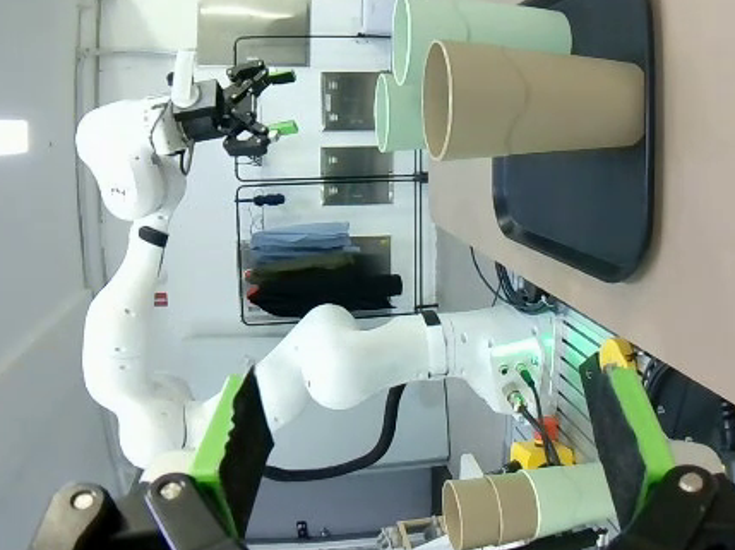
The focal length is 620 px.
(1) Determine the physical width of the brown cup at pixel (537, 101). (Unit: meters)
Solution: ~0.071 meters.
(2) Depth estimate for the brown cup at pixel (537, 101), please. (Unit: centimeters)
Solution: ~41.1 centimeters.
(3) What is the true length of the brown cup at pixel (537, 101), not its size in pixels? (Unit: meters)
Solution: ~0.169 meters.
